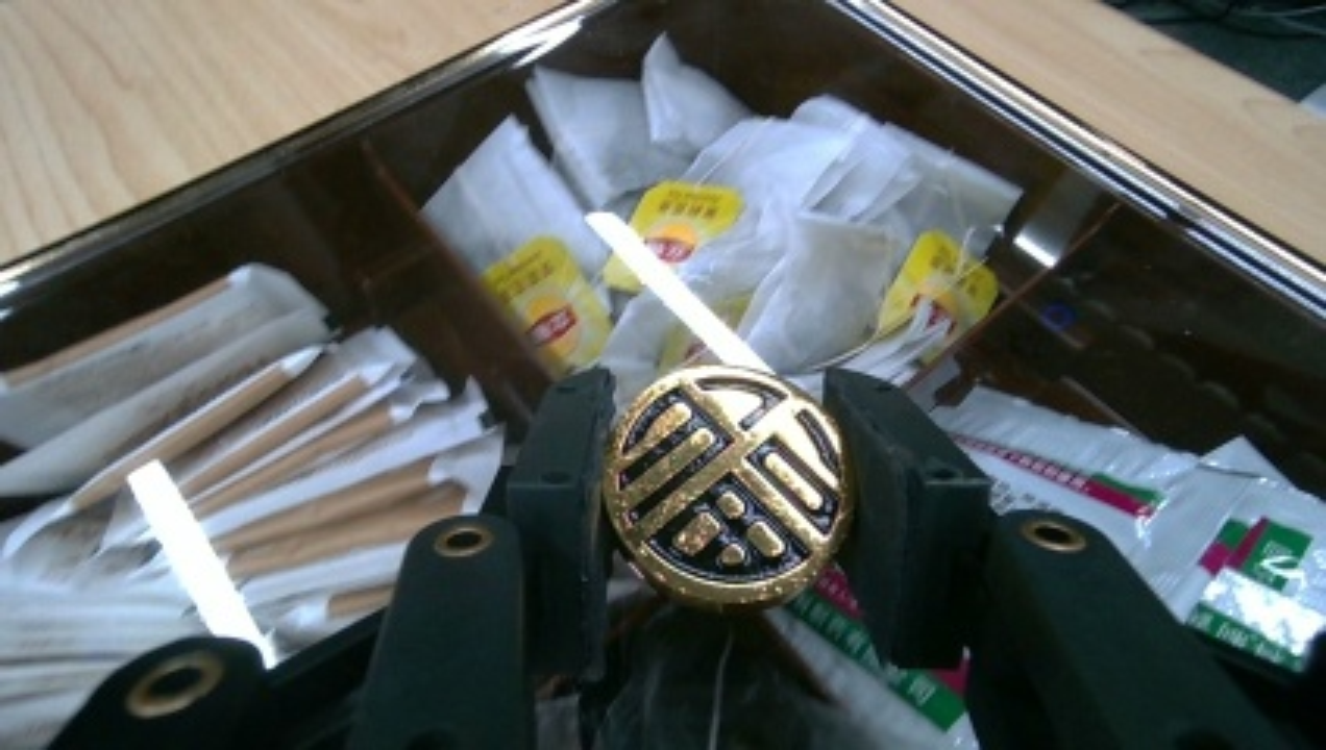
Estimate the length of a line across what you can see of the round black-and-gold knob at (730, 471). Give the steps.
True span: about 3.1 cm
Endpoints: (711, 603), (745, 368)
Apparent span = sqrt((745 - 711)^2 + (603 - 368)^2) = 237 px
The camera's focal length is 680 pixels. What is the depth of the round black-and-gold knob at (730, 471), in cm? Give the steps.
Distance from the camera = focal length * true span / apparent span = 680 * 3.1 / 237 = 8.9 cm
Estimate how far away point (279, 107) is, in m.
0.249
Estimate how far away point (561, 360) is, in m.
0.164
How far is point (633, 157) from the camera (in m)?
0.177
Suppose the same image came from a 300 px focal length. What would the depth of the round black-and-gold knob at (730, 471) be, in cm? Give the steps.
Distance from the camera = focal length * true span / apparent span = 300 * 3.1 / 237 = 3.9 cm
